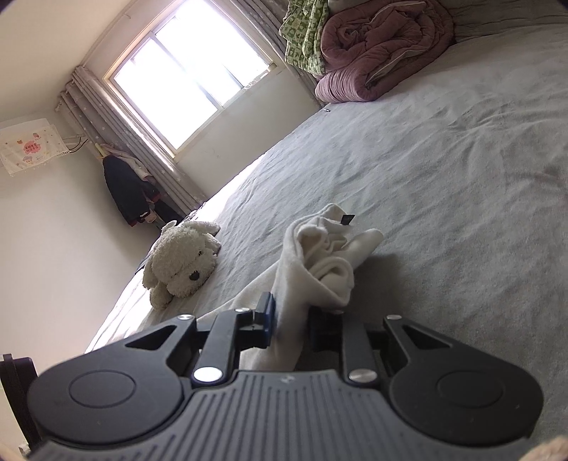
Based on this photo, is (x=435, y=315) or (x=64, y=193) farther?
(x=64, y=193)

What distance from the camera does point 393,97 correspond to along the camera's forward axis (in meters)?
0.570

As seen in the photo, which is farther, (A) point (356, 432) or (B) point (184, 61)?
(B) point (184, 61)

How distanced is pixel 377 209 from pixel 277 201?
0.980ft

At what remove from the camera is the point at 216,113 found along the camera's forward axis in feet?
7.553

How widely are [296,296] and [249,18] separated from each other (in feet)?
8.259

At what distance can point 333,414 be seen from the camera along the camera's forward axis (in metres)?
0.044

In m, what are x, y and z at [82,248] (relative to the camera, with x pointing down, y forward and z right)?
(0.111, 1.724, -1.692)

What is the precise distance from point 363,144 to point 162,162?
7.811 feet

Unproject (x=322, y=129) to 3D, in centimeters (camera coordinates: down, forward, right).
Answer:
(-35.6, 83.7, 12.6)

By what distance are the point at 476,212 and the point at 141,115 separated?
118.52 inches

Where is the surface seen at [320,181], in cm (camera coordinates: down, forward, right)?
(-9.6, 45.8, 6.1)

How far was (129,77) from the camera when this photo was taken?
2.136 m

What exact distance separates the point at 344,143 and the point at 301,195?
0.176m

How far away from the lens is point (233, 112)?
7.504ft

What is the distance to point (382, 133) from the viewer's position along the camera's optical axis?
42.0 cm

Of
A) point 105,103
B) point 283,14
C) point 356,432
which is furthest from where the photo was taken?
point 105,103

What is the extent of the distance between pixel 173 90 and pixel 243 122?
2.907 feet

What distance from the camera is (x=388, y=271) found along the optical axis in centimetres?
19.3

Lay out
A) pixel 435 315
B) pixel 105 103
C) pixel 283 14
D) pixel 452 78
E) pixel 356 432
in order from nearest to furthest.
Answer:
1. pixel 356 432
2. pixel 435 315
3. pixel 452 78
4. pixel 283 14
5. pixel 105 103

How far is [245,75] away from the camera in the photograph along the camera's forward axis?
88.66 inches

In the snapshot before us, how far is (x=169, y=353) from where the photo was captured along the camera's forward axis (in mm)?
62

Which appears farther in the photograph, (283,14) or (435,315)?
(283,14)
